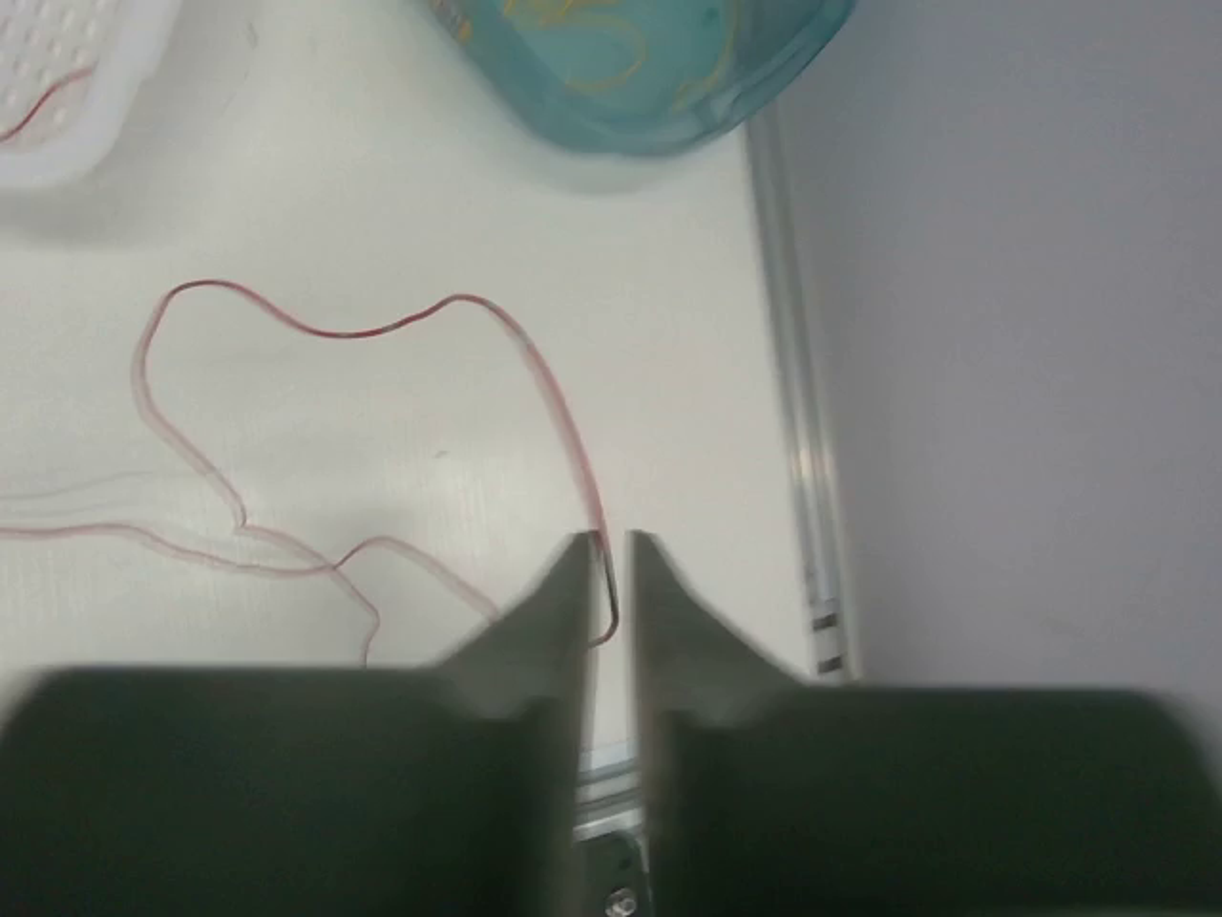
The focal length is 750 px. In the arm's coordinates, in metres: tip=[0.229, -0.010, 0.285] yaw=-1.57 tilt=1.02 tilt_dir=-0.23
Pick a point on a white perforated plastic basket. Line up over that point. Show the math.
White perforated plastic basket: pixel (65, 52)
Spot straight below the gripper: (436, 546)
Error right in the image ≈ -0.181 m
Error up in the image ≈ 0.236 m
Image right, in the arm's axes = (cos(yaw), sin(yaw)) = (cos(-1.57), sin(-1.57)) = (0.001, -1.000)
Image up, in the arm's axes = (-sin(yaw), cos(yaw)) = (1.000, 0.001)
Move = error right * image right + error up * image up = -0.181 * (0.001, -1.000) + 0.236 * (1.000, 0.001) = (0.236, 0.181) m
New position = tip + move = (0.229, -0.010) + (0.236, 0.181) = (0.465, 0.171) m
Distance to move = sqrt(0.236^2 + 0.181^2) = 0.297 m
Lined up before the move (within 0.02 m)? 0.297 >= 0.02, so no
